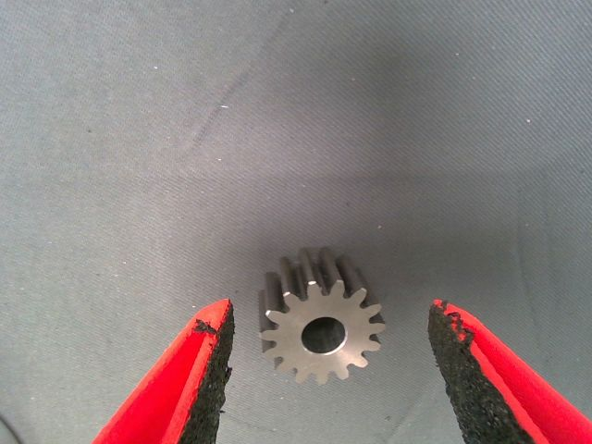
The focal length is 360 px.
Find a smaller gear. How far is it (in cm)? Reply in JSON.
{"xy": [321, 319], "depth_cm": 13.2}
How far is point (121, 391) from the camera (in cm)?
15.1
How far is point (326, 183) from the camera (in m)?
0.128
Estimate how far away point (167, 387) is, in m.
0.064
